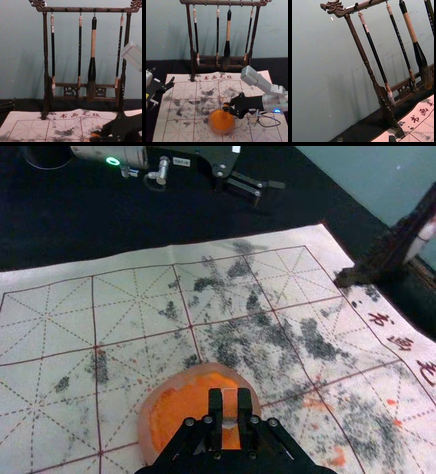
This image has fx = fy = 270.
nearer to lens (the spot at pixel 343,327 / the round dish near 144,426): The round dish near 144,426
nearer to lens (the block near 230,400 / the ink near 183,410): The block
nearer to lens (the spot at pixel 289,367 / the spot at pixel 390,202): The spot at pixel 289,367
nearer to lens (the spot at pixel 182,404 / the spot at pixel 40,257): The spot at pixel 182,404
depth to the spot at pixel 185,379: 24 cm
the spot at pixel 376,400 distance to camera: 25 cm
